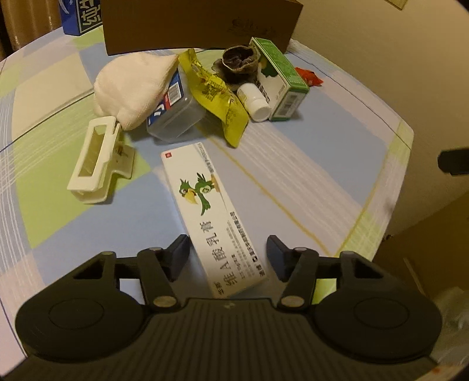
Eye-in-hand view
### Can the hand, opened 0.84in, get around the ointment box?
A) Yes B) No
B)

